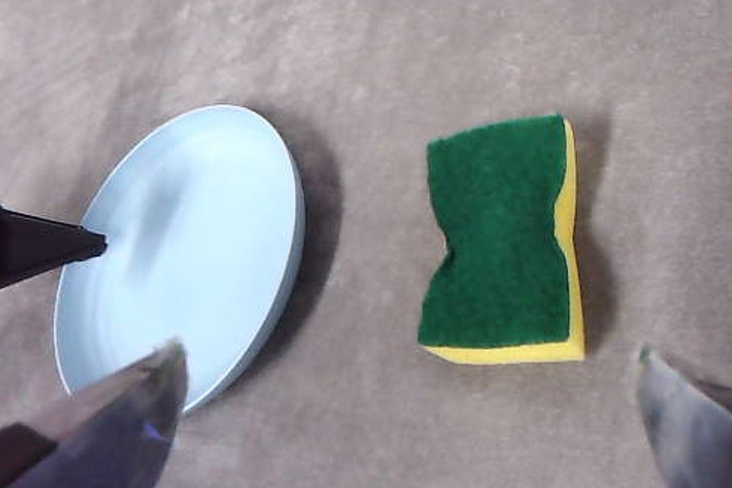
> Compare the sponge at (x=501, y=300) and the plate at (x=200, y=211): which is nearer the fingertips? Answer in a sentence.
Checking the sponge against the plate, the one nearer my gripper is the sponge.
